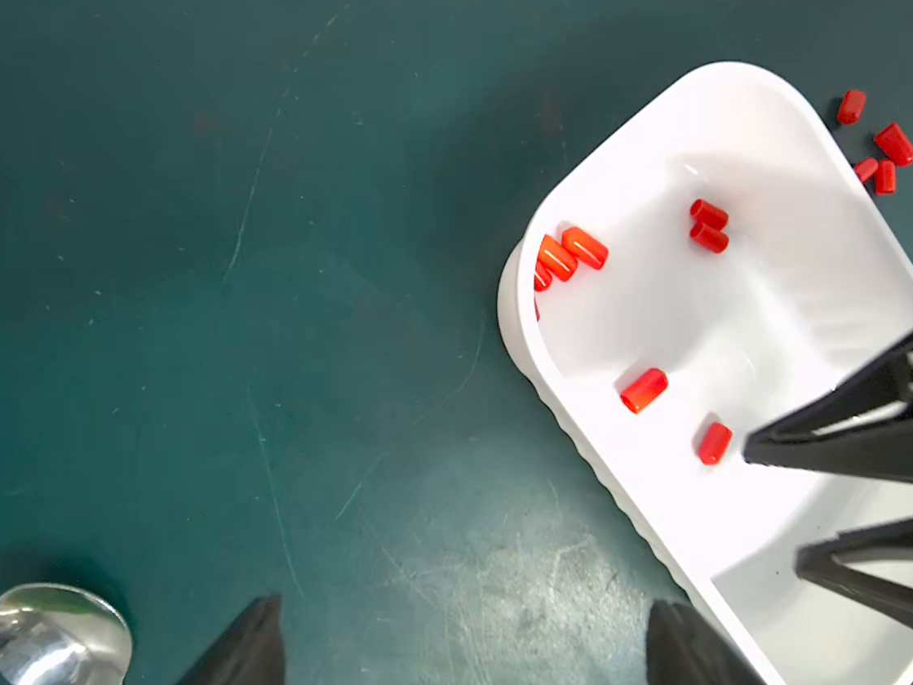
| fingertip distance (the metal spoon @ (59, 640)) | 195 millimeters |
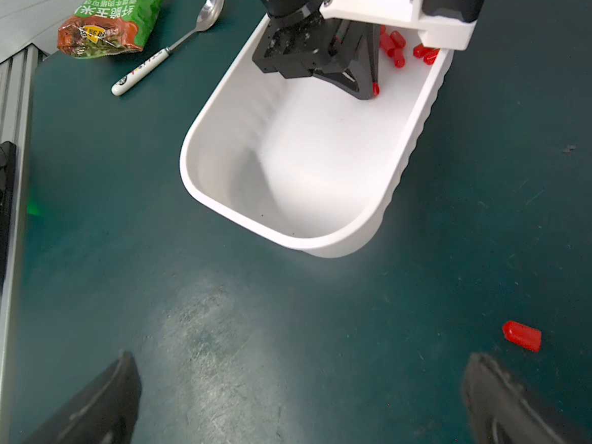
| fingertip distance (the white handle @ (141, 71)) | 446 millimeters |
